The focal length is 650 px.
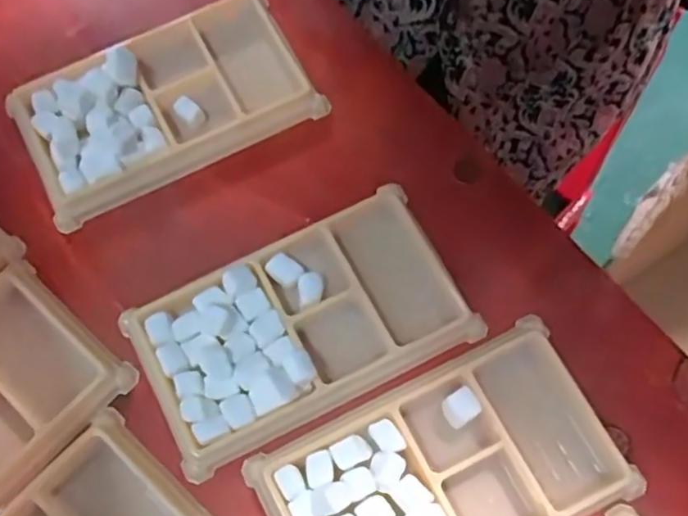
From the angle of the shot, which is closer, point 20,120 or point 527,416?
point 527,416

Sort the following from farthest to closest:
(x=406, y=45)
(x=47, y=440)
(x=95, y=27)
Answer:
(x=406, y=45) > (x=95, y=27) > (x=47, y=440)

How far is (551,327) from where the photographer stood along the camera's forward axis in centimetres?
28.1

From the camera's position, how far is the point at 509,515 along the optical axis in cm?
24.8

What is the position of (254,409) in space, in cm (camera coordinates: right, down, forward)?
(-3.6, 6.1, 25.2)

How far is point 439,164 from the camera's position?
1.024ft

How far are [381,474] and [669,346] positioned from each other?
0.445ft

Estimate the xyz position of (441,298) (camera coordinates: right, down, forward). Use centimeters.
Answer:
(4.1, 1.8, 28.1)

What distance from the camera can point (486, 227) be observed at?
0.30 meters

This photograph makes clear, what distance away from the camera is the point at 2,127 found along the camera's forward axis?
315 millimetres

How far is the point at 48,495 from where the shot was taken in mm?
241

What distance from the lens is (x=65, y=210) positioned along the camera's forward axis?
288mm

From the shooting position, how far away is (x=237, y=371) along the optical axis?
25.8cm

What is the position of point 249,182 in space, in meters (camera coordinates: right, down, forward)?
(-0.044, -0.034, 0.305)

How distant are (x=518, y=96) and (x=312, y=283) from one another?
0.24 m

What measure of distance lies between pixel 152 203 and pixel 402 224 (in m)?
0.12

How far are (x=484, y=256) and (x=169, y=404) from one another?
0.15 m

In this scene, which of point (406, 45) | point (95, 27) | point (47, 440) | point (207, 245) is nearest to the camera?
point (47, 440)

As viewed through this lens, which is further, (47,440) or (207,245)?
(207,245)

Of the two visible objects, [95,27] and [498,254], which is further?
[95,27]

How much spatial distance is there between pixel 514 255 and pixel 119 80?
0.20 m

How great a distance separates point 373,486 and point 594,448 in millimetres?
89

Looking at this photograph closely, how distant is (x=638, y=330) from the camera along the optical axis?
11.19 inches
